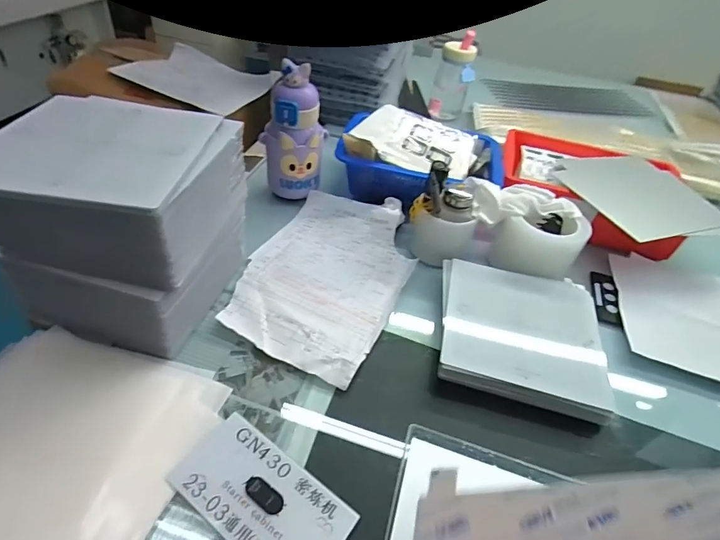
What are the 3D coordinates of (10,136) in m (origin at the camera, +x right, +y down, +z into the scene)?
(-0.312, -0.119, 0.358)

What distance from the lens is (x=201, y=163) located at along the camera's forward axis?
1.244 feet

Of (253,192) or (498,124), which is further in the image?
(498,124)

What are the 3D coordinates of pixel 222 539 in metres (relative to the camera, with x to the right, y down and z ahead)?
(-0.109, 0.214, 0.325)

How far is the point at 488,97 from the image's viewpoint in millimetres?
1158

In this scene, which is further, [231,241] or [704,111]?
[704,111]

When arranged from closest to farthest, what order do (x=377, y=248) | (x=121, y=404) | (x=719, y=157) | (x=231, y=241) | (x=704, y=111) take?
(x=121, y=404) < (x=231, y=241) < (x=377, y=248) < (x=719, y=157) < (x=704, y=111)

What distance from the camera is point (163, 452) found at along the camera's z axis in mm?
365

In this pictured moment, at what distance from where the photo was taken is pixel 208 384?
1.374 ft

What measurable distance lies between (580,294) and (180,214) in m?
0.492

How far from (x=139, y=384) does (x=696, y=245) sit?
1150mm

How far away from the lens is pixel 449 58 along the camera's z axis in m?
0.962

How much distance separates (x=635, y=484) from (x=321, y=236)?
500 millimetres

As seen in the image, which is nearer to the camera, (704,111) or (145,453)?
(145,453)

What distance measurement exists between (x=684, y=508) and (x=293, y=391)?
0.333 metres

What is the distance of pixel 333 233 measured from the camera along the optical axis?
62.3cm

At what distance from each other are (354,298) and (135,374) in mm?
263

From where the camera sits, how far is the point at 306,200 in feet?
2.205

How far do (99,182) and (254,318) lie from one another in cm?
22.2

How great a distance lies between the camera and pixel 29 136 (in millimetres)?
366

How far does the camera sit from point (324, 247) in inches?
23.69

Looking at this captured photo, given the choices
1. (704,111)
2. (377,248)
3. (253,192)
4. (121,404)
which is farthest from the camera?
(704,111)

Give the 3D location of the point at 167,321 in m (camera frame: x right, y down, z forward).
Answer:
(-0.187, 0.050, 0.395)
